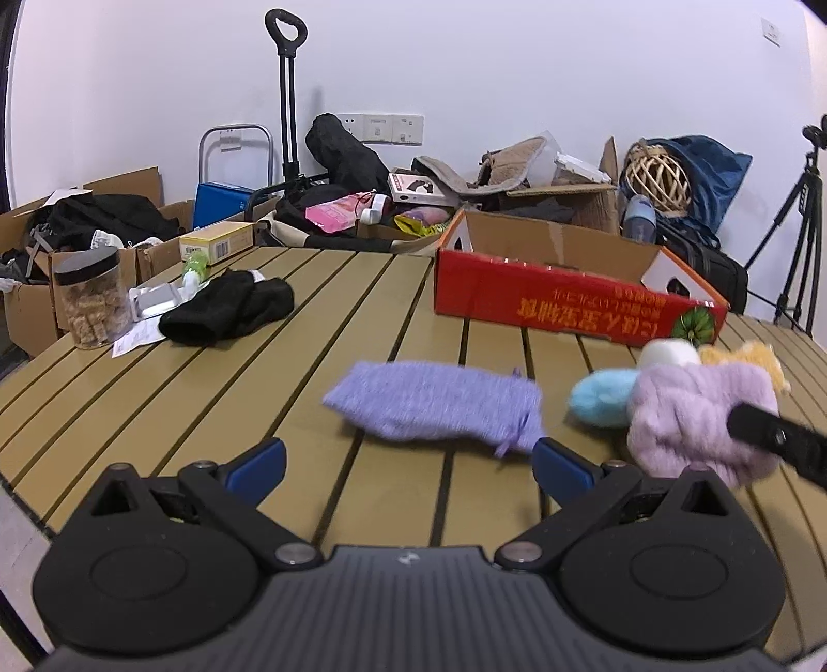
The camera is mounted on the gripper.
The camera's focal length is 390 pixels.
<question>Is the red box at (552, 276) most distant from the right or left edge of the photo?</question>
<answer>Left</answer>
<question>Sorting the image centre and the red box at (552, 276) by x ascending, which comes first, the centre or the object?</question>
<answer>The centre</answer>
